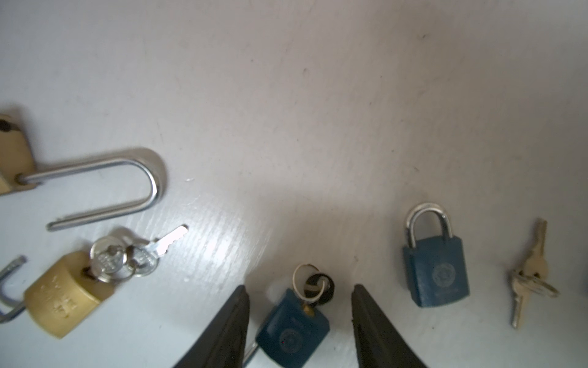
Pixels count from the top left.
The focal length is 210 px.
Prompt: Pushing the shackle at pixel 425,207 leftward: does that bring it nearer the image centre?
Response: yes

Prompt: Which direction, left or right, would a camera pan that heads away from the brass padlock at pixel 64,295?
Response: right

Prompt: If each object's y is its pixel distance from the top edge of the image, which is farther from zero, the shackle or the brass padlock at pixel 64,295?
Response: the brass padlock

Prompt: If the shackle and the blue padlock at pixel 295,327 traded places, would the shackle then be on the right or left of the blue padlock at pixel 295,327 in the photo?
Response: left

Prompt: Which edge of the image, left or right, should be trimmed inward to remove the brass padlock at pixel 64,295 while keeping the blue padlock at pixel 295,327?
Response: left

